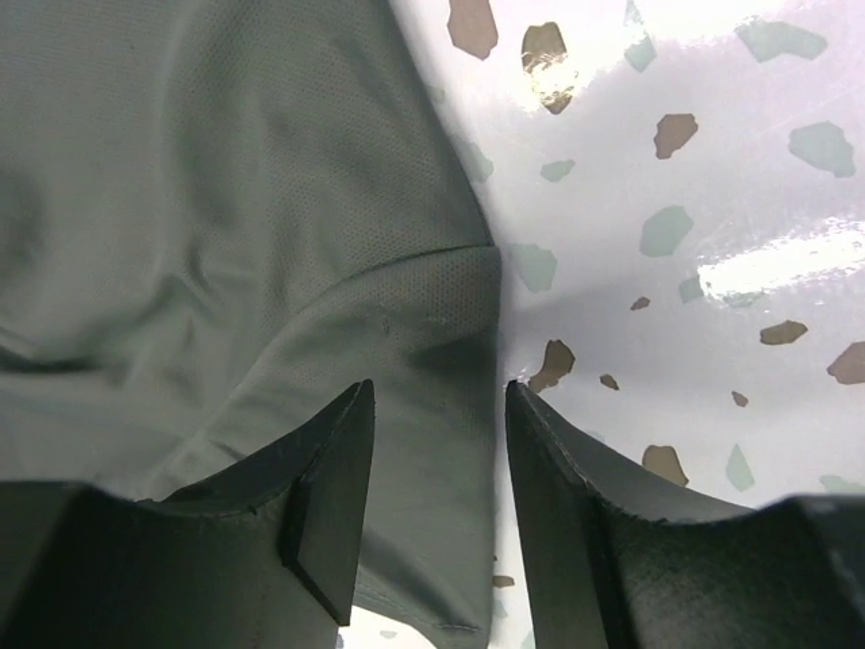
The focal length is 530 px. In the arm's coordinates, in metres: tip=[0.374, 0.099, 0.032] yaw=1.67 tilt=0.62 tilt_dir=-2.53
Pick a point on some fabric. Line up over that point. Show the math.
Fabric: pixel (245, 233)
Spot straight below the gripper: (461, 367)
Offset right in the image: about -0.076 m
Offset up in the image: about 0.039 m
Image right, in the arm's axes = (cos(yaw), sin(yaw)) = (cos(1.67), sin(1.67)) = (-0.099, 0.995)
Image up, in the arm's axes = (-sin(yaw), cos(yaw)) = (-0.995, -0.099)
Move = offset right * image right + offset up * image up = -0.076 * (-0.099, 0.995) + 0.039 * (-0.995, -0.099) = (-0.031, -0.079) m
Goal = tip + move = (0.374, 0.099) + (-0.031, -0.079) = (0.343, 0.020) m
Length of the move = sqrt((-0.031)^2 + (-0.079)^2) = 0.085 m
Lined up already (within 0.02 m)? 0.085 >= 0.02, so no
